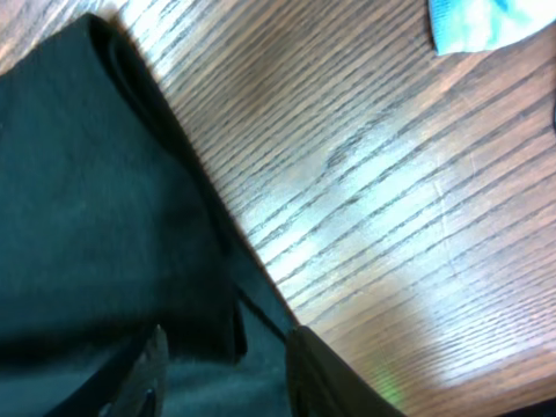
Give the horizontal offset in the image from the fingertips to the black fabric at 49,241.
Left: 2.8 in.
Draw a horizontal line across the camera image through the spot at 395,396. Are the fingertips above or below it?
Above.
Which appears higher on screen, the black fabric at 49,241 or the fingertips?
The black fabric at 49,241.
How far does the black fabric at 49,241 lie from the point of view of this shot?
6.1 in.
